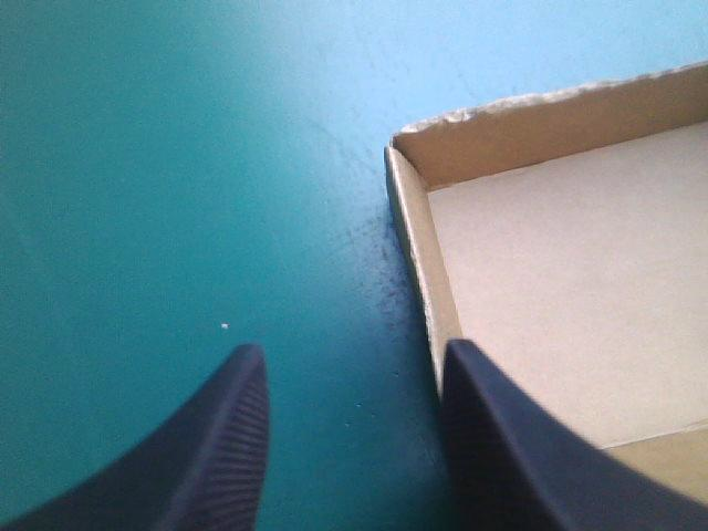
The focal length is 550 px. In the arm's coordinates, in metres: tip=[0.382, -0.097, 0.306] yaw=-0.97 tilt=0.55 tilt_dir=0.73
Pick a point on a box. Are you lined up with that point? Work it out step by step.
Box: at (551, 210)
Spot straight below the gripper: (383, 352)
Error right in the picture ≈ 0.109 m
Error up in the picture ≈ 0.085 m
Picture right, in the arm's axes = (cos(yaw), sin(yaw)) = (cos(-0.97), sin(-0.97)) = (0.565, -0.825)
Picture up, in the arm's axes = (-sin(yaw), cos(yaw)) = (0.825, 0.565)
Move = error right × picture right + error up × picture up = 0.109 × (0.565, -0.825) + 0.085 × (0.825, 0.565) = (0.132, -0.042) m
New position = tip + move = (0.382, -0.097) + (0.132, -0.042) = (0.514, -0.139) m
Length of the move = √(0.132² + (-0.042)²) = 0.139 m
Lined up (within 0.02 m)? 0.139 ≥ 0.02, so no
